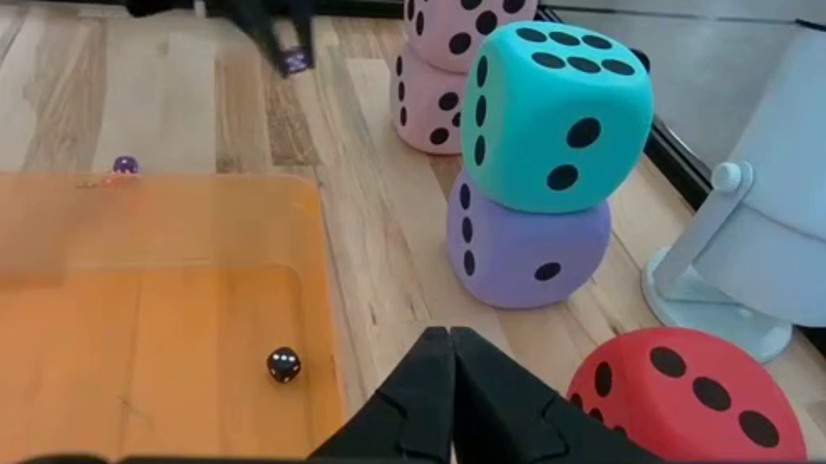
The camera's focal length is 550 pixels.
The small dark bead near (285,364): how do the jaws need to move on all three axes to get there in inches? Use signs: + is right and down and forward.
(-2.8, +4.1, +6.3)
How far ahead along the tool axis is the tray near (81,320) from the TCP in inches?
7.1
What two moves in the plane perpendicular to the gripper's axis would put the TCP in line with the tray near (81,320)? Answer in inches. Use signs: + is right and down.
(-7.5, +3.4)
